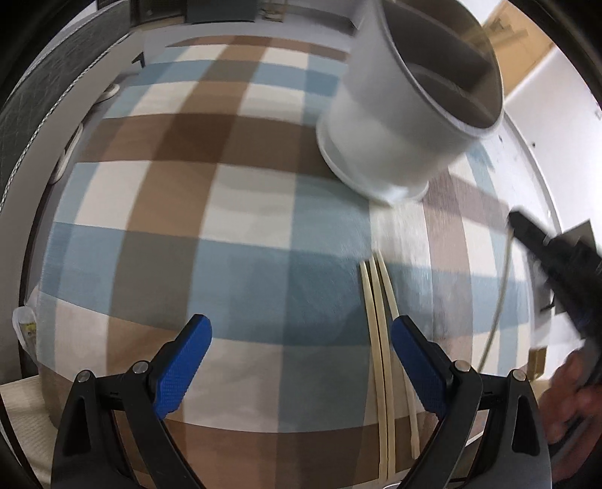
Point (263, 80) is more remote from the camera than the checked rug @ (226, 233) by 5.6 cm.
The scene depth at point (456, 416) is 4.2 cm.
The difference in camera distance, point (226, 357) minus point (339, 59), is -13.4 cm.
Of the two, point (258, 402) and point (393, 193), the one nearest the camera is point (258, 402).
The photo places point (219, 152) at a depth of 16.9 cm.
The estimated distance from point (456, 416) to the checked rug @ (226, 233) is 15.8 cm.
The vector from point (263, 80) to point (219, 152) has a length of 12.7 cm.
